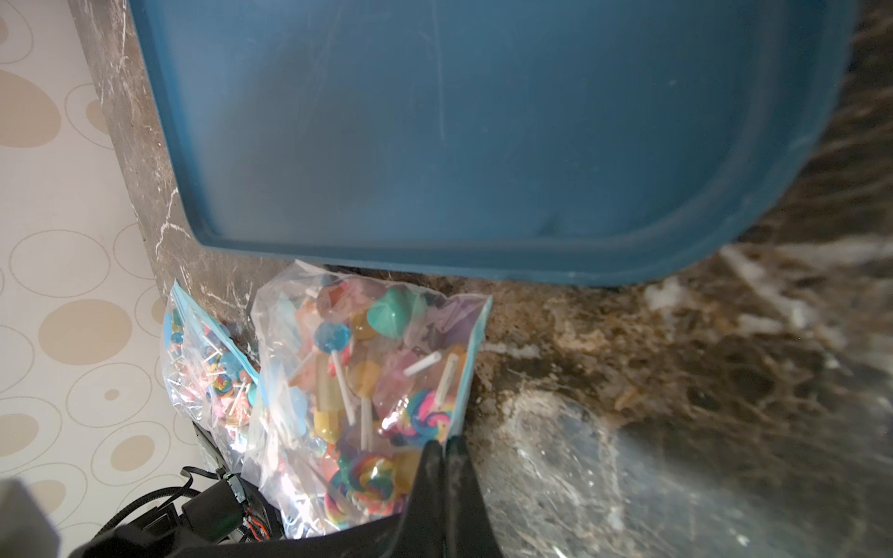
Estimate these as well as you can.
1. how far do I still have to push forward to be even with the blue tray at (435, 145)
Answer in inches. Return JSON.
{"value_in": 2.0}
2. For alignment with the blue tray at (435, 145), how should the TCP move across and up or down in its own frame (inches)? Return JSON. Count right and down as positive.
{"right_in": -0.2, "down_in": -3.1}
